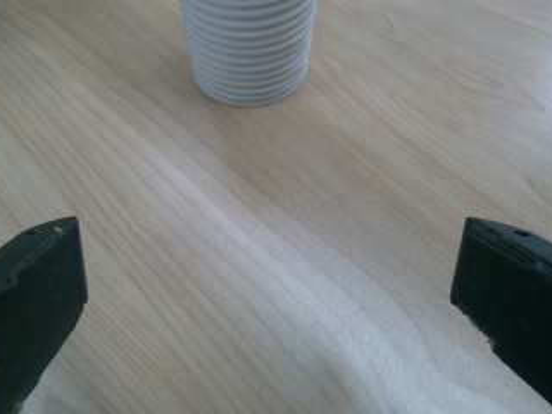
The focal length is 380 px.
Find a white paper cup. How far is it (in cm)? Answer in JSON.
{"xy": [249, 35], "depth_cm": 17.9}
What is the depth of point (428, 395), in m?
0.146
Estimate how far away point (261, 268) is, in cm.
17.5
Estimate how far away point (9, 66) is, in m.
0.253
